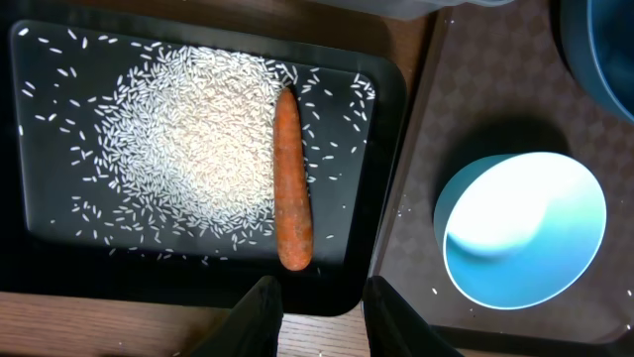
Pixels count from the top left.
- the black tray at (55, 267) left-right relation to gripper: left
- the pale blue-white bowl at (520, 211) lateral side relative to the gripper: right
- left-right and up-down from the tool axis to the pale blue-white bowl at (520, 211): 17 cm to the right; 7 cm down
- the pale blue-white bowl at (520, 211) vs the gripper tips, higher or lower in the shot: higher
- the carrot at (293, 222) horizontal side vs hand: left
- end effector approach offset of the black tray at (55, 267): 12 cm
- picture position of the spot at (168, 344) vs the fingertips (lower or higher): lower
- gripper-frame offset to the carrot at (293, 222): 2 cm to the left; 6 cm down; 12 cm forward
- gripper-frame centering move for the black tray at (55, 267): 20 cm to the left; 10 cm down
